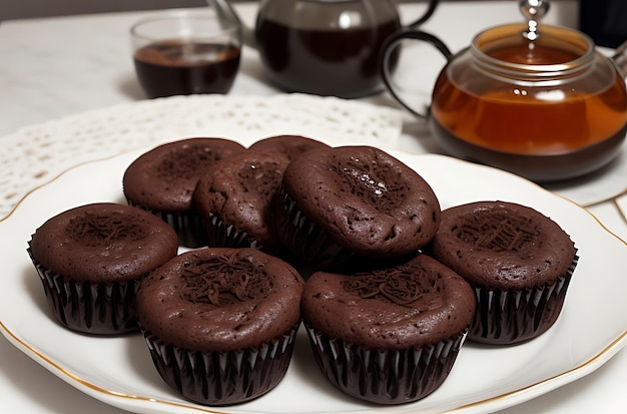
Q1. How far is the surface at 474,119 away from the chocolate cupcake at pixel 388,329? Roughly is fine. Tell me briefly.
A1. Straight line: 217mm.

Q2. Which one is closer to the lens, the glass cup of dark tea at pixel 186,52 or the chocolate sprinkle topping at pixel 395,285, in this image? Tell me briefly.
A2. The chocolate sprinkle topping is closest.

Q3. Do you think the surface at 586,276 or the dark liquid in glass at pixel 325,57 is closer to the camera? Tell me briefly.
A3. The surface at 586,276 is nearer the lens.

Q4. How far does the camera sit from the dark brown paper liner at pixel 385,367? Roughly is fine. Tell me briefly.
A4. Close to 544mm.

Q5. Compare the surface at 1,154 with the surface at 274,322: which one is closer to the camera? Tell me briefly.
A5. The surface at 274,322, I think.

Q6. Give me the range from the camera to the chocolate cupcake at pixel 388,329. Roughly is fine. Tell me briefly.
A6. 543mm, roughly.

Q7. Check: the surface at 474,119 nearer than 400mm to camera?
A7. No.

